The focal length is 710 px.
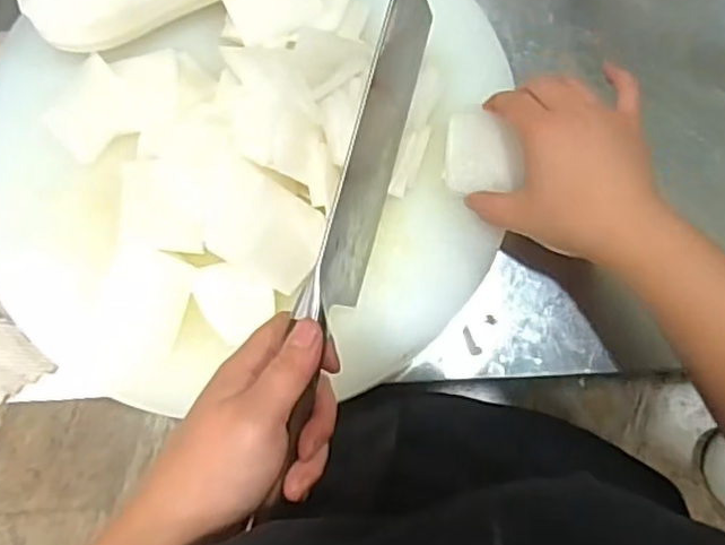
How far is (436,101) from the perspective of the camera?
0.465m

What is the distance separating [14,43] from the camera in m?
0.506

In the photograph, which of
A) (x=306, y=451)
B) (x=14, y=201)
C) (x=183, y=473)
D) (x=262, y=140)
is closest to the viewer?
(x=183, y=473)

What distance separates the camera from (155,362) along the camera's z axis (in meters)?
0.468

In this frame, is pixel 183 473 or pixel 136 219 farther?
pixel 136 219

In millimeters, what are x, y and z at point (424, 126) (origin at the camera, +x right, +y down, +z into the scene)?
(41, -98, 464)

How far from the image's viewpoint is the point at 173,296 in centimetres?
46.6

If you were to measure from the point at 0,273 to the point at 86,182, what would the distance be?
0.081 m

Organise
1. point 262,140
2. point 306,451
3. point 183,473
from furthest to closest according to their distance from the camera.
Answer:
point 262,140
point 306,451
point 183,473

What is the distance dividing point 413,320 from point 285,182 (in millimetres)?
121

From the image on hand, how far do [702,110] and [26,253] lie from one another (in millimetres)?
480

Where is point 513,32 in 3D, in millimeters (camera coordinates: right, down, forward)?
(116, -185, 526)

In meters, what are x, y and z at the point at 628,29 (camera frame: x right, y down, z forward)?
(0.200, -0.182, 0.507)

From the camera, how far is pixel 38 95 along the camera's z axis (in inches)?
19.61

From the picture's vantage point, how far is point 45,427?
1.345 m

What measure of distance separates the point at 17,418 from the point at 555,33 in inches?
47.42

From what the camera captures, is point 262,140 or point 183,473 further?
point 262,140

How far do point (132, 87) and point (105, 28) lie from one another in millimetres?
46

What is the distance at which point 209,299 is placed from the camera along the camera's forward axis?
0.457 m

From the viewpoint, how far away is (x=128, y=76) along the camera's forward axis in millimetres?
492

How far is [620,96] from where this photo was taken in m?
0.417

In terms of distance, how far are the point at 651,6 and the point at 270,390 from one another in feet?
1.326
